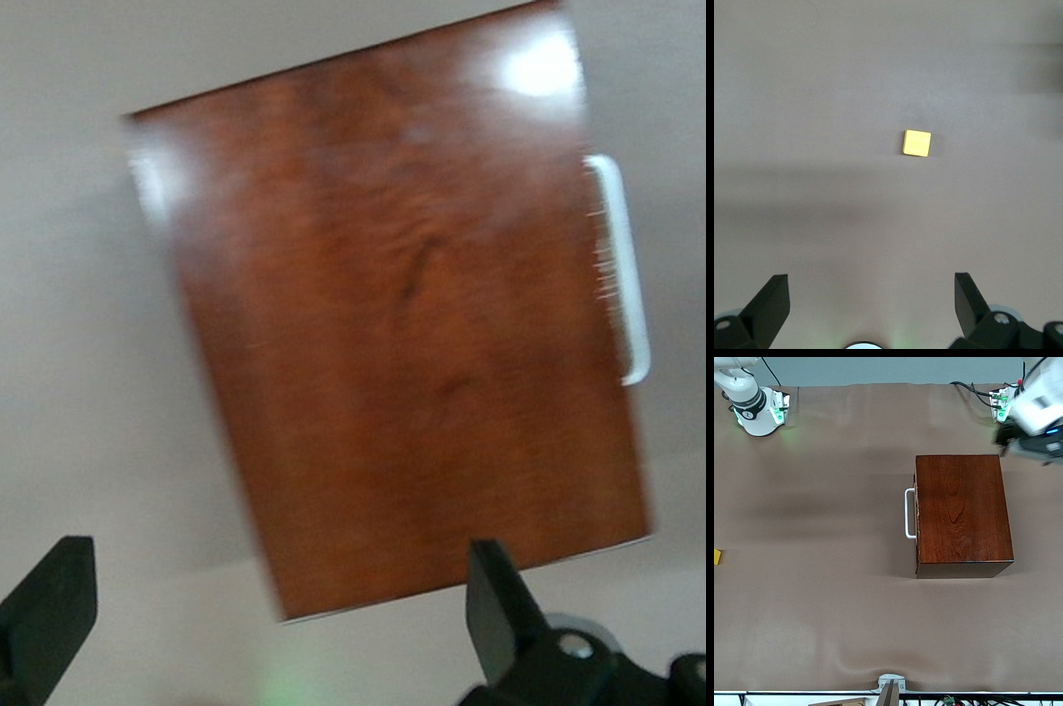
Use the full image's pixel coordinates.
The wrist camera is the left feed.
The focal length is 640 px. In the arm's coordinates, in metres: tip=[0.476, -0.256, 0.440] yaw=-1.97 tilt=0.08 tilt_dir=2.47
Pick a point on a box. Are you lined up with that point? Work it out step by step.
Box: pixel (414, 311)
Going straight down, the gripper lands at: (312, 371)
Gap right in the picture: about 0.062 m
Gap up in the picture: about 0.037 m
Picture right, in the arm's axes = (cos(yaw), sin(yaw)) = (cos(-1.97), sin(-1.97)) = (-0.389, -0.921)
Picture up, in the arm's axes = (-sin(yaw), cos(yaw)) = (0.921, -0.389)
Move = gap right * picture right + gap up * picture up = 0.062 * (-0.389, -0.921) + 0.037 * (0.921, -0.389) = (0.010, -0.071) m
Target = tip + move = (0.476, -0.256) + (0.010, -0.071) = (0.486, -0.327) m
Distance to move = sqrt(0.010^2 + (-0.071)^2) = 0.072 m
Lined up (within 0.02 m)? 0.072 >= 0.02, so no
